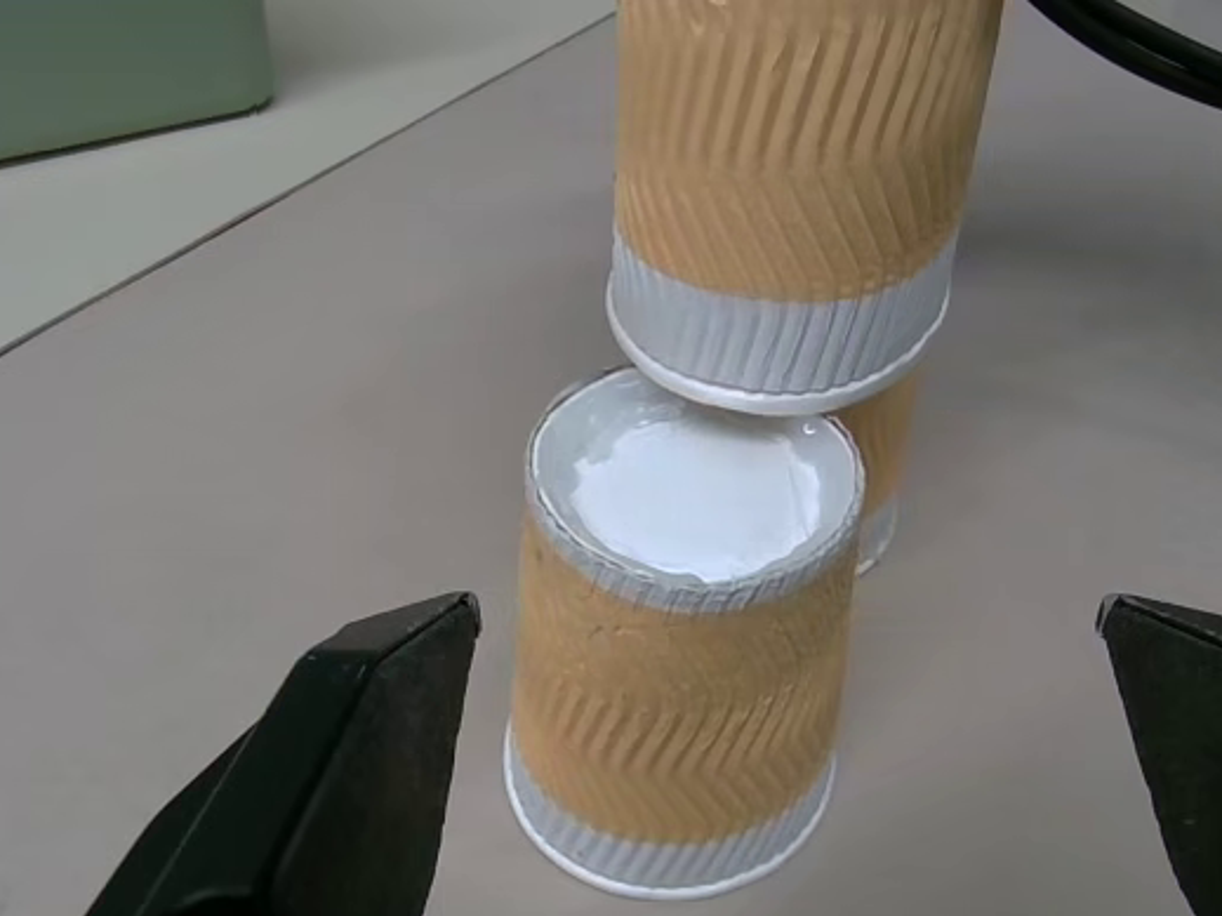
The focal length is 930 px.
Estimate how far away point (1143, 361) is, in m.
0.326
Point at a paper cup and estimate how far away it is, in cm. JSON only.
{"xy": [691, 530], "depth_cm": 13.3}
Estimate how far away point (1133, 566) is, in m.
0.259
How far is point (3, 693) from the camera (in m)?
0.208
